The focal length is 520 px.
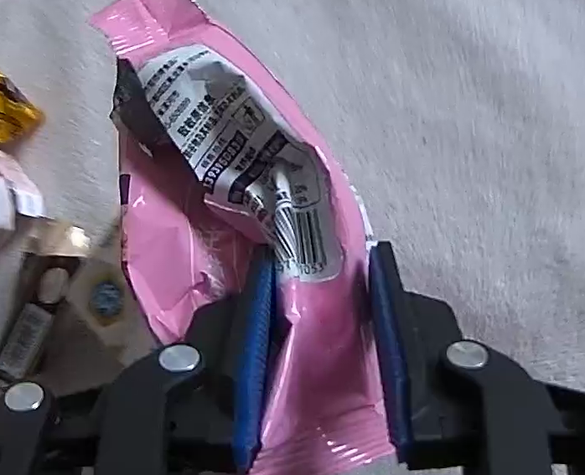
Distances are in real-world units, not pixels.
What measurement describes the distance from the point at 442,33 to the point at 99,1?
0.224 m

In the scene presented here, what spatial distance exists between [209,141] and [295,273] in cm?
4.1

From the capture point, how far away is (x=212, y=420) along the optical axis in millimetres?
75

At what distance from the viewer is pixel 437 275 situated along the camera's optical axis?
8.04 inches

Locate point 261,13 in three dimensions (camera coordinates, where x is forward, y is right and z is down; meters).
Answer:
(0.257, -0.017, -0.119)

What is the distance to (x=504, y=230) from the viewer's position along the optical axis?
19.9 centimetres

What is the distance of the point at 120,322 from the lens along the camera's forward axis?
19.9 centimetres

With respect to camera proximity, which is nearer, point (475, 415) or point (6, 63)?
point (475, 415)

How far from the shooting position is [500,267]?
19.7 cm

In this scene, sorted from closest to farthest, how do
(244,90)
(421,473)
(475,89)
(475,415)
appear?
(475,415)
(244,90)
(421,473)
(475,89)

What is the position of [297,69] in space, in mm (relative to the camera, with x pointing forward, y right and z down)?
(243, 2, -82)

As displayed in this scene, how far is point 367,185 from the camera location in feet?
0.725

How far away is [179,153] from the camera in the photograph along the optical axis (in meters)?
0.132

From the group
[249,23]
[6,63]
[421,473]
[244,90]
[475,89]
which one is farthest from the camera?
[6,63]

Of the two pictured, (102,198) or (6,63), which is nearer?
(102,198)

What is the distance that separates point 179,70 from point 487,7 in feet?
0.554

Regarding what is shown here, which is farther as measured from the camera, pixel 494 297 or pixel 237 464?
pixel 494 297

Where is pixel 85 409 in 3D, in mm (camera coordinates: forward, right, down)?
(78, -34, 30)

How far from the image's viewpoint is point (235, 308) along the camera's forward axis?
97 mm

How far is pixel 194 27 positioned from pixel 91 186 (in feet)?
0.509

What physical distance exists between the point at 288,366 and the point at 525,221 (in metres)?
0.134

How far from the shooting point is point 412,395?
0.076 m
